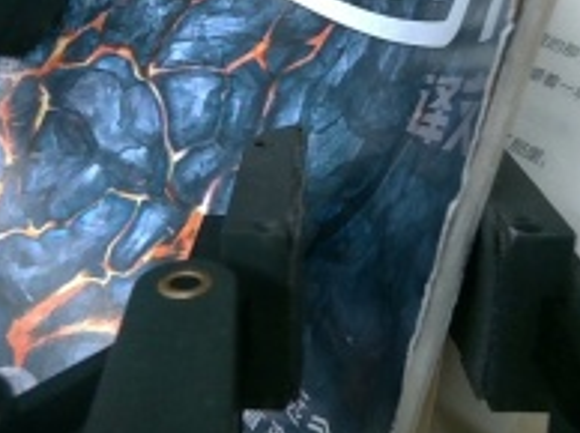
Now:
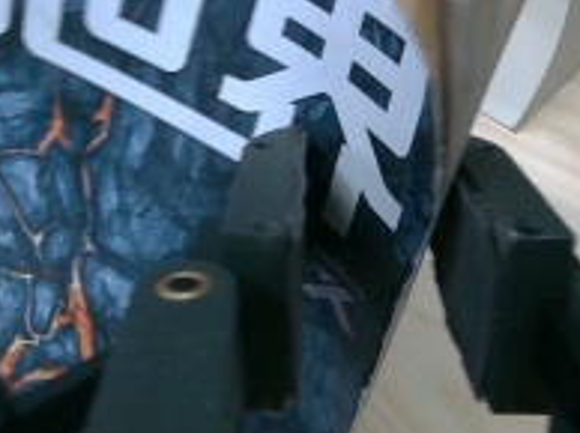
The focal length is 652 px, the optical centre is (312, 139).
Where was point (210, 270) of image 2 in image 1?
on the gripper
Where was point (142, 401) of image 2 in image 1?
on the gripper
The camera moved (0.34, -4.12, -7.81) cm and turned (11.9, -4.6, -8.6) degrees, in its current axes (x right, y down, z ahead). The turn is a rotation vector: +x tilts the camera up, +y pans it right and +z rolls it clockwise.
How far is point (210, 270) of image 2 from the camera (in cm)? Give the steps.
Same point in image 1: it moves with the camera, so can't triangulate
Estimated depth ≈ 6.9 cm
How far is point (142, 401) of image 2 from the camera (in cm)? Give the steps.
Same point in image 1: it moves with the camera, so can't triangulate
Estimated depth ≈ 5.2 cm
